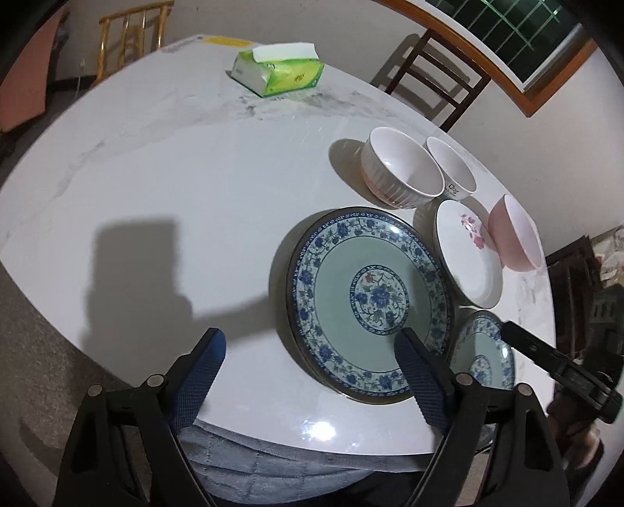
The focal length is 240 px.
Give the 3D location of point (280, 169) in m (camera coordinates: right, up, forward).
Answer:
(-0.034, 0.111, 0.261)

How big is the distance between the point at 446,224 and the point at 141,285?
15.47 inches

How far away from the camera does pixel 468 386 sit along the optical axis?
0.062 meters

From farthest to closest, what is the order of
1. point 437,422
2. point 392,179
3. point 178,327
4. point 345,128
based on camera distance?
point 345,128 → point 392,179 → point 178,327 → point 437,422

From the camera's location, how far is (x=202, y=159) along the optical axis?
23.2 cm

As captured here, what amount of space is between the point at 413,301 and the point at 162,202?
0.930 feet

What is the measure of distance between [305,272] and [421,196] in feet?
0.504

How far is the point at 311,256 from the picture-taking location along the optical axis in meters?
0.215

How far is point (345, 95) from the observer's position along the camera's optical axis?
0.395 meters

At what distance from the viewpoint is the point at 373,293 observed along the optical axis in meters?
0.233

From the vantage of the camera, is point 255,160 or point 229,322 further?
point 255,160

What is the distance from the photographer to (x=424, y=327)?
0.237m

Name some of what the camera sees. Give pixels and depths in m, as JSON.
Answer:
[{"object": "white marble table", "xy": [176, 187], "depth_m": 0.210}, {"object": "green tissue pack", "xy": [279, 70], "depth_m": 0.278}]

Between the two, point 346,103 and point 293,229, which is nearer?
point 293,229

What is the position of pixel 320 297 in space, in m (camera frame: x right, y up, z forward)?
(0.009, -0.029, 0.210)

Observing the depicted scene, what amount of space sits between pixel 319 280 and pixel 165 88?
395mm

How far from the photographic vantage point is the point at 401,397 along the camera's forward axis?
0.606 ft

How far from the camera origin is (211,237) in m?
0.205
